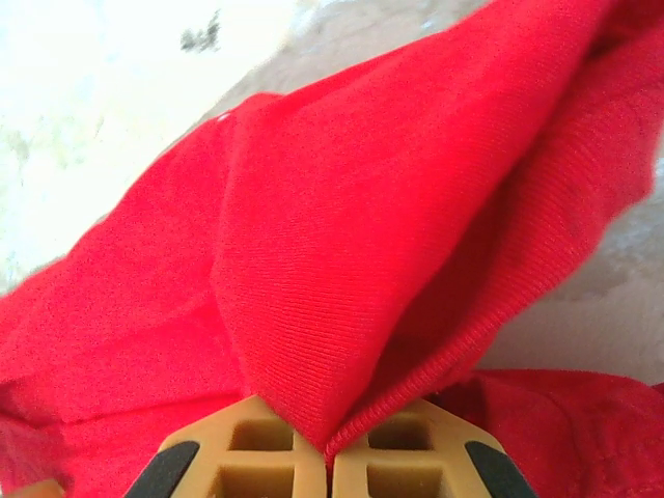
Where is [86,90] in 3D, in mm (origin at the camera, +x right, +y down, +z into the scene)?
(-166, -106, 277)

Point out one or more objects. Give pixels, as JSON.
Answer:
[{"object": "shirt", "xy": [342, 228]}]

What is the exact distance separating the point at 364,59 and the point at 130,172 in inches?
6.82

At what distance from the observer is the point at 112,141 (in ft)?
0.90

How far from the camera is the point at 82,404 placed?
1.029 ft

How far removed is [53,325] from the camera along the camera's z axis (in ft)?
0.98

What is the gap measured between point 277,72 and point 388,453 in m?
0.20

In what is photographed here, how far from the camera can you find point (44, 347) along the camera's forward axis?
1.015 ft

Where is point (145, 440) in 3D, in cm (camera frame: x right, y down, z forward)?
(-13.1, 13.8, 28.9)

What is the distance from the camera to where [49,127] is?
300 millimetres

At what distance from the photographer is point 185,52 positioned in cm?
23.6

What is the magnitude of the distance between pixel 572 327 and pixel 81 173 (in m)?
0.32

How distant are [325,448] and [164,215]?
206mm

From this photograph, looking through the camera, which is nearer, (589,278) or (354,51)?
(589,278)

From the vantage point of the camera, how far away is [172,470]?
2.25 inches

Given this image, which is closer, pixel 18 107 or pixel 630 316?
pixel 630 316

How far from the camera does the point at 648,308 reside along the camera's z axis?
0.16 m
